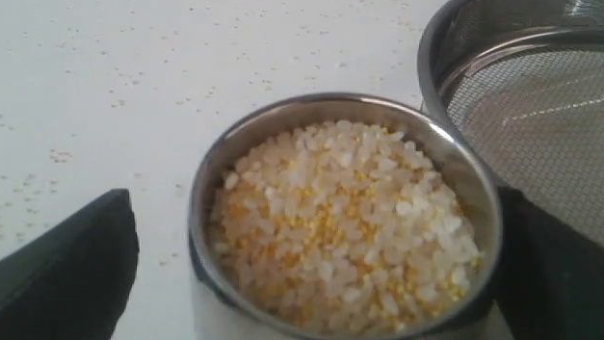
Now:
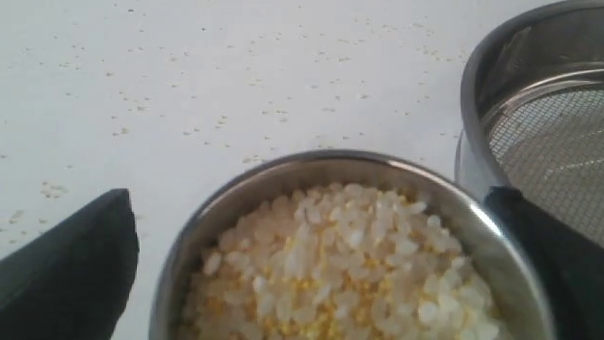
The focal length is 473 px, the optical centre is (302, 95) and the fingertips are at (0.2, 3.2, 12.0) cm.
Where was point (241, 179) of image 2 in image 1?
[249, 117]
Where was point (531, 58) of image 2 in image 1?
[488, 23]
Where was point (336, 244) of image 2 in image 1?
[330, 164]
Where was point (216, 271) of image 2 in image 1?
[235, 186]
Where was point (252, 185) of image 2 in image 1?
[260, 122]
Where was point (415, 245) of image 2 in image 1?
[394, 163]
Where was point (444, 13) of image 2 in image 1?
out of view
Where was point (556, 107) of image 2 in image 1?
[514, 68]
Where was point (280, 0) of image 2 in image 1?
out of view
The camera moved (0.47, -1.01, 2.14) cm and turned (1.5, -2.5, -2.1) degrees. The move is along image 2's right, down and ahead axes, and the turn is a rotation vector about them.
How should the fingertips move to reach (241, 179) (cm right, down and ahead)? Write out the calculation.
Match in image 1: (249, 117)
Lens distortion: small
Corrected for the turn = (249, 117) rotated by (-1.5, 2.5, 2.1) degrees = (269, 128)
Parallax in y = 128 - 179 = -51 px
Pixels from centre = 128 - 95 = 33 px
Depth = (focal length * move down - pixels from centre * move ahead) / parallax = (473 * (-1.01) - 33 * 2.14) / (-51) = (-477.73 - 70.62) / (-51) = -548.35 / (-51) = 10.8 cm
Right of the camera = (x - centre x) * depth / focal length = (241 - 302) * 10.8 / 473 = -1.4 cm
Down from the camera = (y - centre y) * depth / focal length = (179 - 95) * 10.8 / 473 = 1.9 cm
From the fingertips = (right, down, depth) - fingertips = (-1.4, 1.9, 10.8) - (0.2, 3.2, 12.0) = (-1.6, -1.3, -1.2) cm
Between the fingers? maybe
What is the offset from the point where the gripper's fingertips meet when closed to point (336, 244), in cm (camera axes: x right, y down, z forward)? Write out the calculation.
Match in image 1: (330, 164)
Lens distortion: small
Corrected for the turn = (330, 164) rotated by (-1.5, 2.5, 2.1) degrees = (348, 178)
Parallax in y = 178 - 244 = -66 px
Pixels from centre = 178 - 95 = 83 px
Depth = (focal length * move down - pixels from centre * move ahead) / parallax = (473 * (-1.01) - 83 * 2.14) / (-66) = (-477.73 - 177.62) / (-66) = -655.35 / (-66) = 9.9 cm
Right of the camera = (x - centre x) * depth / focal length = (336 - 302) * 9.9 / 473 = 0.7 cm
Down from the camera = (y - centre y) * depth / focal length = (244 - 95) * 9.9 / 473 = 3.1 cm
From the fingertips = (right, down, depth) - fingertips = (0.7, 3.1, 9.9) - (0.2, 3.2, 12.0) = (0.5, -0.1, -2.1) cm
Between the fingers? yes
